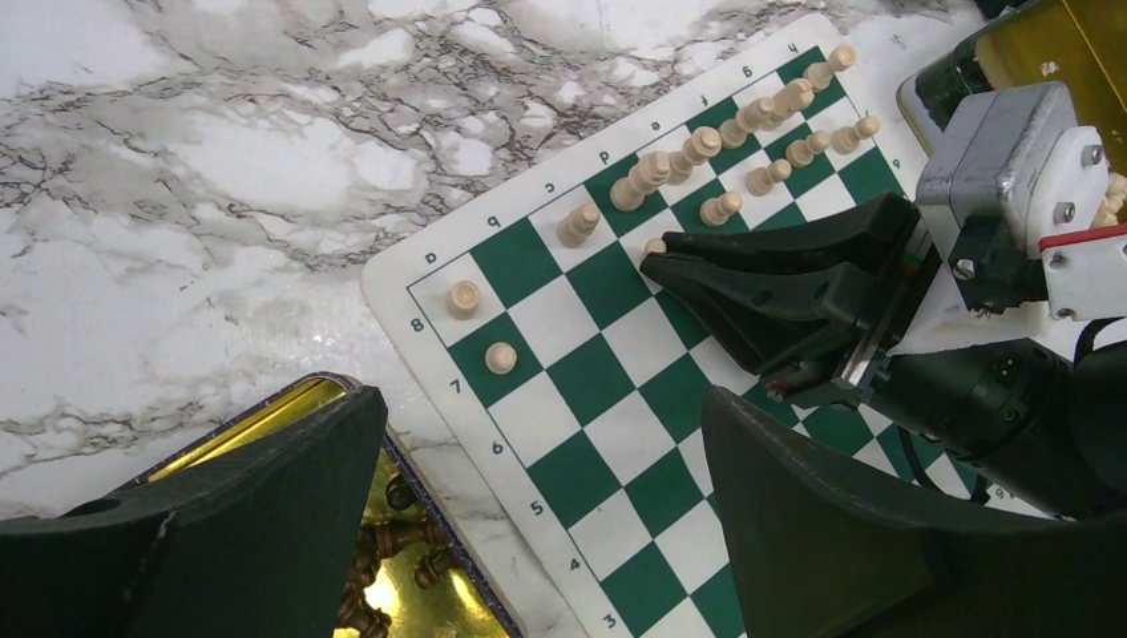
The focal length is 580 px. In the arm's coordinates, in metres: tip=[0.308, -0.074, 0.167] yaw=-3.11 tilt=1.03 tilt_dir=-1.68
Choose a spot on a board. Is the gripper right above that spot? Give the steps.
Board: pixel (577, 428)
Spot straight below the gripper: (486, 404)
Error right in the image: about 0.049 m
Error up in the image: about -0.013 m
Image right, in the arm's axes = (cos(yaw), sin(yaw)) = (cos(-3.11), sin(-3.11)) = (-1.000, -0.032)
Image up, in the arm's axes = (-sin(yaw), cos(yaw)) = (0.032, -1.000)
Move = error right * image right + error up * image up = 0.049 * (-1.000, -0.032) + (-0.013) * (0.032, -1.000) = (-0.049, 0.011) m
Target = tip + move = (0.308, -0.074) + (-0.049, 0.011) = (0.259, -0.063) m
Length of the move = sqrt((-0.049)^2 + 0.011^2) = 0.050 m
Lined up (within 0.02 m)? 0.050 >= 0.02, so no
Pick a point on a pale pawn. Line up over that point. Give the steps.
Pale pawn: pixel (772, 173)
Spot straight below the gripper: (486, 404)
Error right in the image: about 0.155 m
Error up in the image: about 0.126 m
Image right, in the arm's axes = (cos(yaw), sin(yaw)) = (cos(-3.11), sin(-3.11)) = (-1.000, -0.032)
Image up, in the arm's axes = (-sin(yaw), cos(yaw)) = (0.032, -1.000)
Move = error right * image right + error up * image up = 0.155 * (-1.000, -0.032) + 0.126 * (0.032, -1.000) = (-0.151, -0.131) m
Target = tip + move = (0.308, -0.074) + (-0.151, -0.131) = (0.157, -0.205) m
Length of the move = sqrt((-0.151)^2 + (-0.131)^2) = 0.200 m
Lined up before the move (within 0.02 m)? 0.200 >= 0.02, so no
